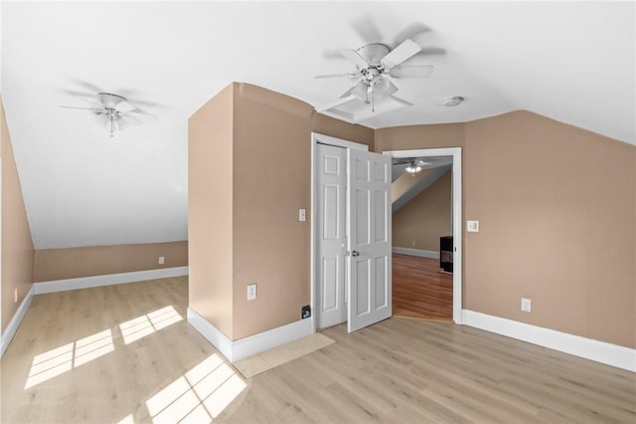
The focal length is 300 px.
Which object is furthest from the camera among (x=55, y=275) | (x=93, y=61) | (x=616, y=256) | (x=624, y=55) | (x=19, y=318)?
(x=55, y=275)

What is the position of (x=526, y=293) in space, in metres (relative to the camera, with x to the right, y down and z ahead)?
(2.23, 0.87, 3.18)

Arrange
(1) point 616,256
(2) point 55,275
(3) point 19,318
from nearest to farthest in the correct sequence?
(1) point 616,256 → (3) point 19,318 → (2) point 55,275

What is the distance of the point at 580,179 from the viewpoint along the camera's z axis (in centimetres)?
284

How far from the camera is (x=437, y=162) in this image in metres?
6.71

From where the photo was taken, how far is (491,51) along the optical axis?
73.2 inches

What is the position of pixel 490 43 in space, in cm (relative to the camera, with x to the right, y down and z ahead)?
(102, -100, 175)

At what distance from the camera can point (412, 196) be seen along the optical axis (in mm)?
8812

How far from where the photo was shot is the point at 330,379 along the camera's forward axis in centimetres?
238

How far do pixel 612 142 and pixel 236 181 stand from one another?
134 inches

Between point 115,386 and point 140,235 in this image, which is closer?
point 115,386

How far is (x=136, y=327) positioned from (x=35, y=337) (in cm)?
96

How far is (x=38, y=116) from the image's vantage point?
307cm

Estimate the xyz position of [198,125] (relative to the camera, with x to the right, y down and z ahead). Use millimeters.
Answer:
(-1363, -978, 3367)

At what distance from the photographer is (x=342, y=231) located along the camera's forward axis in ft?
11.6

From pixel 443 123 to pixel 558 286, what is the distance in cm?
215

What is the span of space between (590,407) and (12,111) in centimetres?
560

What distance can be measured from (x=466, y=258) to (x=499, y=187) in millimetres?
914

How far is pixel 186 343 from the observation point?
9.93 feet

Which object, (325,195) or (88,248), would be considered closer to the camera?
(325,195)

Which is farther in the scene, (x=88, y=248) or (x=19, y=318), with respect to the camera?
(x=88, y=248)

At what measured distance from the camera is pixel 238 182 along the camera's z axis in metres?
2.70

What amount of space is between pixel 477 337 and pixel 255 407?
2.44m
